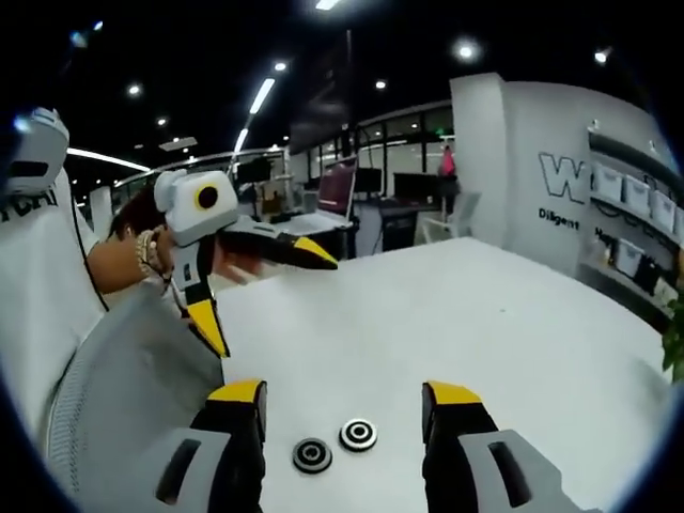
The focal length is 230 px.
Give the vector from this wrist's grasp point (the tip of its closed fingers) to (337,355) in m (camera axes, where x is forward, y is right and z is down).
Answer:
(0.234, -0.017, 0.076)

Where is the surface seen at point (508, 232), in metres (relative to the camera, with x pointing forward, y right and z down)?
(1.719, 1.547, -0.381)

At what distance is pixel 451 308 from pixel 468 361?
6.87 inches

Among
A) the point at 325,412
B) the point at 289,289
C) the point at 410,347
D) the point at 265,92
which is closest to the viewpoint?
the point at 325,412

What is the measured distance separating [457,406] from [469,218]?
7.453 feet

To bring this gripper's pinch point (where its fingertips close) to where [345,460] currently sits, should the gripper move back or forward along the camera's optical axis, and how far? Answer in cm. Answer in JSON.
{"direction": "forward", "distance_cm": 6.6}

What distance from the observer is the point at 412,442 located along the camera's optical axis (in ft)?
0.677

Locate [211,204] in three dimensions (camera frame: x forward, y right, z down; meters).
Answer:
(0.183, -0.128, -0.065)

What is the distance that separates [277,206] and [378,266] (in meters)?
3.877

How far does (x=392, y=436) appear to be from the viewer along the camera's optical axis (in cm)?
21.8

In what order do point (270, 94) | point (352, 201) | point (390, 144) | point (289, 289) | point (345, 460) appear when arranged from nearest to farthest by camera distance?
point (345, 460), point (289, 289), point (352, 201), point (270, 94), point (390, 144)

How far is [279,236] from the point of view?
0.704 ft

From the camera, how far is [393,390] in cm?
28.8

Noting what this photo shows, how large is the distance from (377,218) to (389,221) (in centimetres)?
13.8

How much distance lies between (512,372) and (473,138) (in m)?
2.379

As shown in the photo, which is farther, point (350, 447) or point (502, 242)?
point (502, 242)

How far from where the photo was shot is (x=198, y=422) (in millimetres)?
58

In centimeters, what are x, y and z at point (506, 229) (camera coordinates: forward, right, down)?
(173.0, 153.0, -41.3)

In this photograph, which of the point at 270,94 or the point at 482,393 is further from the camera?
the point at 270,94

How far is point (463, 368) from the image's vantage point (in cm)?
31.2

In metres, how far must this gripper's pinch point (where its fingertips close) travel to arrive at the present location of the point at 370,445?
0.151

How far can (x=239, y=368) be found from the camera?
12.52 inches

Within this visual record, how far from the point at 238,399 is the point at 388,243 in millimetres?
2305

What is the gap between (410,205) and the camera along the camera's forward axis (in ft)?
7.380

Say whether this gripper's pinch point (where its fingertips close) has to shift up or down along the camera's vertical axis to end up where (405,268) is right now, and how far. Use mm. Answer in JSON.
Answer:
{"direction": "up", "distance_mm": 74}

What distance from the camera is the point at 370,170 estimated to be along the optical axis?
2.701 metres

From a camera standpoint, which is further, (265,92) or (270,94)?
(270,94)
